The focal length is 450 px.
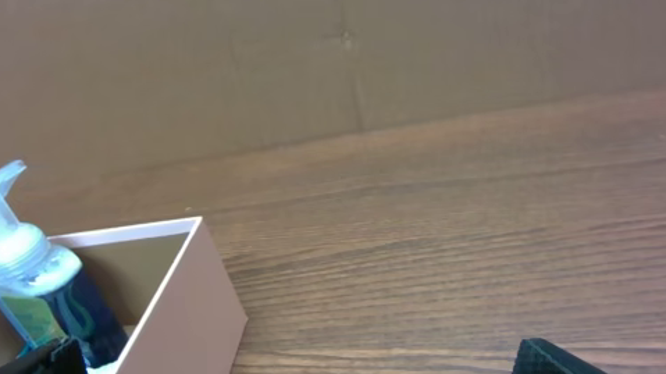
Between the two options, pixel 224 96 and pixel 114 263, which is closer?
pixel 114 263

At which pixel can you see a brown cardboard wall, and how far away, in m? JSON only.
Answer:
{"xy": [337, 35], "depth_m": 0.582}

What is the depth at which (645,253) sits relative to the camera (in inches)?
13.46

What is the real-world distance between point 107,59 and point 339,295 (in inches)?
19.55

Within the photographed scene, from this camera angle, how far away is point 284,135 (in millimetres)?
662

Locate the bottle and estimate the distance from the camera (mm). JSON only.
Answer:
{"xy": [27, 274], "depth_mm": 284}

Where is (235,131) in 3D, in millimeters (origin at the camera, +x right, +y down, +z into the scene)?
(-146, -83, 665)

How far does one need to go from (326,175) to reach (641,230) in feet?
1.028

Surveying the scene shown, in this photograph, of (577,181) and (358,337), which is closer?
(358,337)

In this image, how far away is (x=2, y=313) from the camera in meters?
0.321

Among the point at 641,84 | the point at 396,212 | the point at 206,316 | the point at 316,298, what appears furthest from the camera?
the point at 641,84

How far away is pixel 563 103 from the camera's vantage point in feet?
1.894

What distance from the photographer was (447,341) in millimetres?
309

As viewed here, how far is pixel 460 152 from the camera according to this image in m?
0.531

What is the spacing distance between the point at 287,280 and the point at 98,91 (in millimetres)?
461

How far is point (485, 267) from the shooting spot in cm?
36.2

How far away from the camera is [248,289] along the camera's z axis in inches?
15.73

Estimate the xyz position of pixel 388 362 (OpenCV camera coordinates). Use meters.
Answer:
(0.037, 0.118, 0.305)

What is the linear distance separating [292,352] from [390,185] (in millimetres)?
231
